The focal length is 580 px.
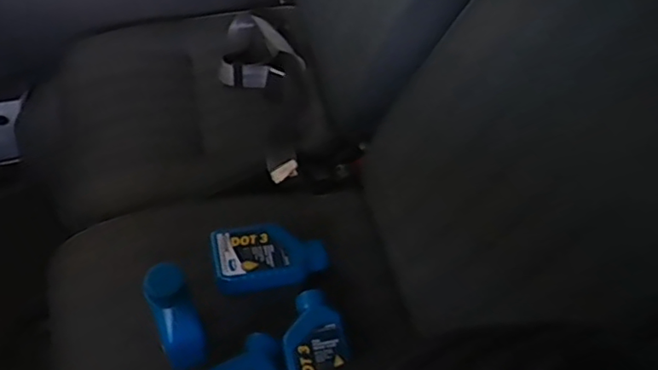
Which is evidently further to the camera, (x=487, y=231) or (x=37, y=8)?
(x=37, y=8)

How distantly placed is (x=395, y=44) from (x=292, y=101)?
0.264 m

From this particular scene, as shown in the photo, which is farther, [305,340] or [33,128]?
[33,128]

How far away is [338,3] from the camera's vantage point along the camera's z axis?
87.3 centimetres

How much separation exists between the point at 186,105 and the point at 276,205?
1.106 feet

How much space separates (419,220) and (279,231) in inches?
7.54

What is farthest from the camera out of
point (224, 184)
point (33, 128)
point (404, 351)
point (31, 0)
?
point (33, 128)

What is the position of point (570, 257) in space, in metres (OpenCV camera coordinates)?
(0.284, 0.085, 0.684)

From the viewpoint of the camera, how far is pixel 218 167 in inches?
38.10

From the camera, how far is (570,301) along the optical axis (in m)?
0.690

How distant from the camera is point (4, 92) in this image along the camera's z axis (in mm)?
1286

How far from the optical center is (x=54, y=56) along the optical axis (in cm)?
125.7

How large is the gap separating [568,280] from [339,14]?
1.621 feet

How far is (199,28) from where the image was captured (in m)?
1.176

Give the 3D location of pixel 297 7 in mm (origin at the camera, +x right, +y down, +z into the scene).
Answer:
(-63, -350, 1149)

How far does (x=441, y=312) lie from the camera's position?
0.777m

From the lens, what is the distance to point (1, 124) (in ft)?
4.520

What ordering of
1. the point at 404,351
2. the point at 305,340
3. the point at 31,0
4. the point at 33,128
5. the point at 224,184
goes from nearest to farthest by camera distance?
the point at 305,340 < the point at 404,351 < the point at 224,184 < the point at 31,0 < the point at 33,128

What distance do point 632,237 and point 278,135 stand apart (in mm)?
547

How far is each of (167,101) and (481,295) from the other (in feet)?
2.104

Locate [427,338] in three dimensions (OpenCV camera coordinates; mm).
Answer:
(132, 205, 781)

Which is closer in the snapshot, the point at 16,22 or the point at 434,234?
the point at 434,234

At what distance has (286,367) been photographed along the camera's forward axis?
0.664 metres
